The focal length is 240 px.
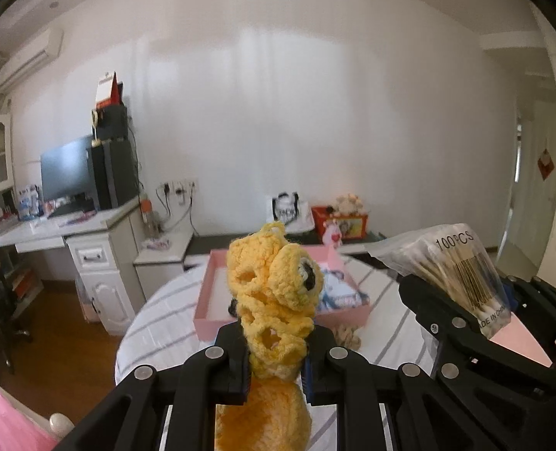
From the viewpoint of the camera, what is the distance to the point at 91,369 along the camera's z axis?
0.991m

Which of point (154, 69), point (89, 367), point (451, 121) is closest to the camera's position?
point (89, 367)

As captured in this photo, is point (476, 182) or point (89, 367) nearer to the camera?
point (89, 367)

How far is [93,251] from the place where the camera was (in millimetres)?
1119

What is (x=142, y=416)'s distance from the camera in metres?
0.048

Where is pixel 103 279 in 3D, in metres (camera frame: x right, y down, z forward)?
(-1.057, 0.298, 1.188)

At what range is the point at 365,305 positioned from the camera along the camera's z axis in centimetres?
40.7

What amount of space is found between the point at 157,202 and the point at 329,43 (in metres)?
1.743

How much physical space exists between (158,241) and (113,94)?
42.57 inches

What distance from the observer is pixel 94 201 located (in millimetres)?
1300

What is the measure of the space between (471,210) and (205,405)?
294.1cm

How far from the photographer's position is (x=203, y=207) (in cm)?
175.1

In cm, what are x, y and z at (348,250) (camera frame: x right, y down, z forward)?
(46.6, 16.0, 158.0)

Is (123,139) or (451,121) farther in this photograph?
(451,121)

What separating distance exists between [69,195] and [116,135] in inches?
25.65

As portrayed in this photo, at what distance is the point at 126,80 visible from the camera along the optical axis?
131.6cm

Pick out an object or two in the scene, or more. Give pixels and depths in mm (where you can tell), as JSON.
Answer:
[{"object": "yellow crochet toy", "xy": [272, 300], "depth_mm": 88}, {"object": "striped cloth", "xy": [157, 323], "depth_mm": 420}, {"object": "monitor", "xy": [68, 173]}, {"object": "pink tray", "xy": [211, 300], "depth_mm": 516}]

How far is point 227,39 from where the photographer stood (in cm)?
133.7
